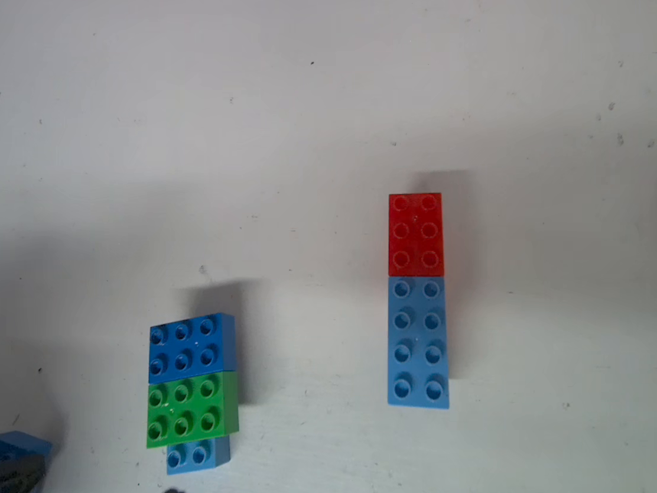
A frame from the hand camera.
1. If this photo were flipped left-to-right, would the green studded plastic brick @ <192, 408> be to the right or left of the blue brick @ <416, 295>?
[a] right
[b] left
a
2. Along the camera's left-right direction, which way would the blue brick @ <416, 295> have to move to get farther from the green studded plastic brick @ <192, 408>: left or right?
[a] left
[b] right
b
